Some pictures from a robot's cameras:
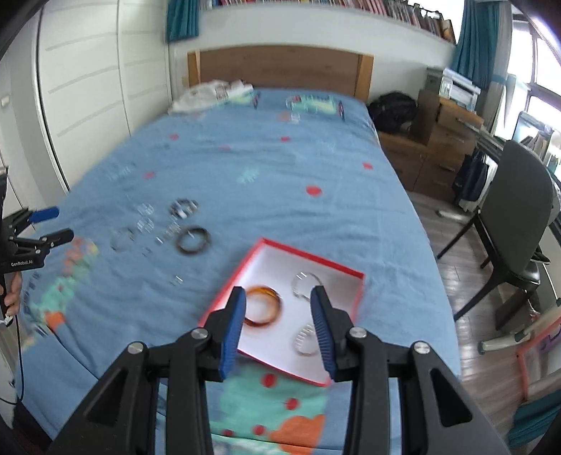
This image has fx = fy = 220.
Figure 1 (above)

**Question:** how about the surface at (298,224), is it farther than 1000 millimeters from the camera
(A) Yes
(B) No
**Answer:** (B) No

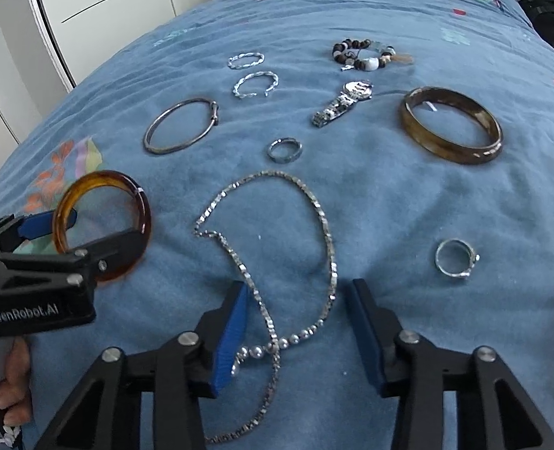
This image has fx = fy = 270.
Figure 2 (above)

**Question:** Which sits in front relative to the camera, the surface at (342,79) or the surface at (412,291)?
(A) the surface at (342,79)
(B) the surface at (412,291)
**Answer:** (B) the surface at (412,291)

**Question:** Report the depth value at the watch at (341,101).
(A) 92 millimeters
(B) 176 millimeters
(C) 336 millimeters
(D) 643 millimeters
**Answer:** (B) 176 millimeters

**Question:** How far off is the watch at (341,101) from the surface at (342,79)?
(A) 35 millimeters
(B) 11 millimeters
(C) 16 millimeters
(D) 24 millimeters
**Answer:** (A) 35 millimeters

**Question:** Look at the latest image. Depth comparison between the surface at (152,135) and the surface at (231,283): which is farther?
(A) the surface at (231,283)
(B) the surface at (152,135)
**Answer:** (B) the surface at (152,135)

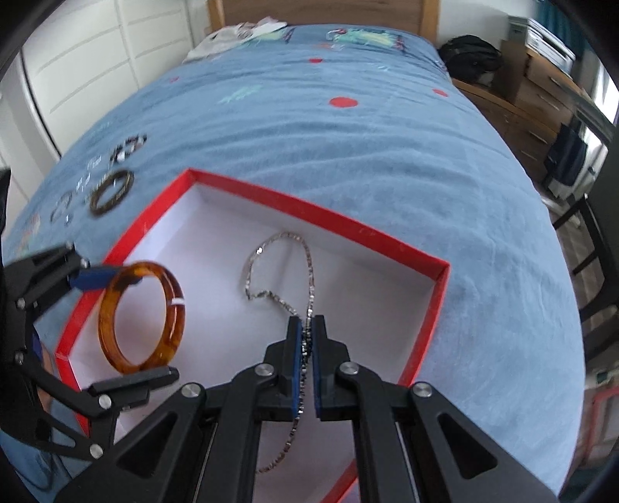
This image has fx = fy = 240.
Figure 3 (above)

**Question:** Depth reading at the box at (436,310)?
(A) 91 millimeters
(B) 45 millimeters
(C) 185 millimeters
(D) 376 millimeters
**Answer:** (A) 91 millimeters

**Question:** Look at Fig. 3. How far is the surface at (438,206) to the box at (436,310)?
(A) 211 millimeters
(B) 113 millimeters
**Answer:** (B) 113 millimeters

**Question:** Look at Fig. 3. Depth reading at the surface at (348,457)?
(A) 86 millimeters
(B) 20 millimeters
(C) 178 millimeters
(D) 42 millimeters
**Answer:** (A) 86 millimeters

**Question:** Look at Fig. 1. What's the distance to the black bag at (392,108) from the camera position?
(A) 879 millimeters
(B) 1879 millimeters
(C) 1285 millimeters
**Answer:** (C) 1285 millimeters

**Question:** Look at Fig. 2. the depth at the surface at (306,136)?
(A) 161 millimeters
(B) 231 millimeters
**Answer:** (A) 161 millimeters

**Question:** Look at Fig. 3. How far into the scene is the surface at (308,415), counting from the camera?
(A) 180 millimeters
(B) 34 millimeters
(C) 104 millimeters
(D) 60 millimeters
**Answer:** (C) 104 millimeters

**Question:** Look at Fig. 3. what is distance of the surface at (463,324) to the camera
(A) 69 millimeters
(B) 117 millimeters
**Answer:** (B) 117 millimeters

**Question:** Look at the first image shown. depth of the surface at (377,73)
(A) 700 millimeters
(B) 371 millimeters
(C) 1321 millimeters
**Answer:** (C) 1321 millimeters

